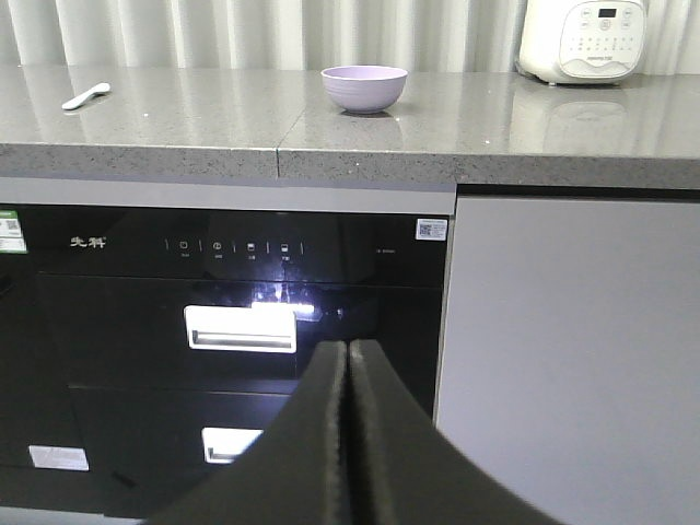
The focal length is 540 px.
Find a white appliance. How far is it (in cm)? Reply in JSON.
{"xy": [576, 43], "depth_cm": 99.5}
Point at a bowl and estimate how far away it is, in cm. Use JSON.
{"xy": [363, 90], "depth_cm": 82.3}
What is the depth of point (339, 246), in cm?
75.5
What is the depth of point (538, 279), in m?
0.743
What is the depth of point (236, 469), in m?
0.068
